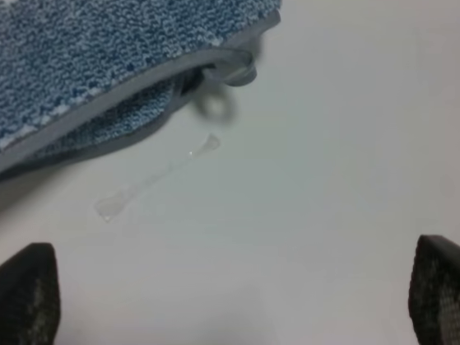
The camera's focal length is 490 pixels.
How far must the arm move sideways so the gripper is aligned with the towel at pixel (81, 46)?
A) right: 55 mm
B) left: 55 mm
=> B
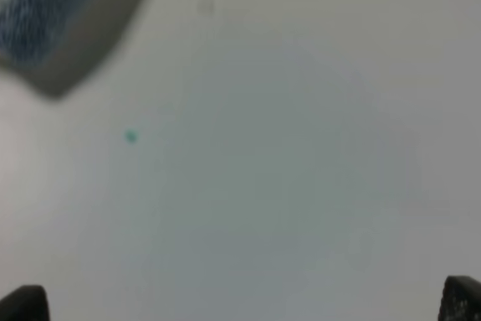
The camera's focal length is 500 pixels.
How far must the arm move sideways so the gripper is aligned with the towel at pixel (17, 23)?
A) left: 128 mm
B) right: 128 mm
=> A
